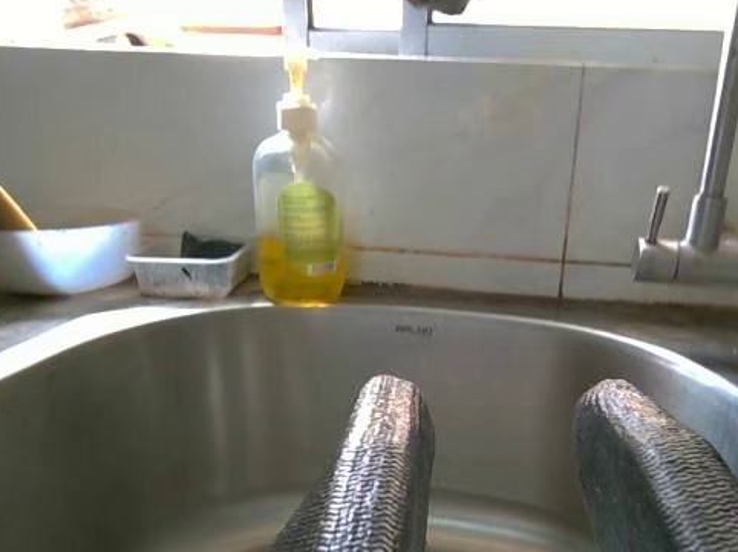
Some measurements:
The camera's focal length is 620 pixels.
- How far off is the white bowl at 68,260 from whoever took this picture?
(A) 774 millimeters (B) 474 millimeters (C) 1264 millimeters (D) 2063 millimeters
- B
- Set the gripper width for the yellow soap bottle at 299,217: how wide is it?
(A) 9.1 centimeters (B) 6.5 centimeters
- B
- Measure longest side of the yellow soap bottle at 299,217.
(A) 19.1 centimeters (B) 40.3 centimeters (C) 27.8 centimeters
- A
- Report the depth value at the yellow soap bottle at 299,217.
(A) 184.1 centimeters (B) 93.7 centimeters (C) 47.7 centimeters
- C
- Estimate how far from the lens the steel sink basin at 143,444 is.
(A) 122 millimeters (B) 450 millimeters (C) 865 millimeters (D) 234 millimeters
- B
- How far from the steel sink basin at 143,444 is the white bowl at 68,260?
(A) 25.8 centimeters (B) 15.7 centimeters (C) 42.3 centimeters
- B
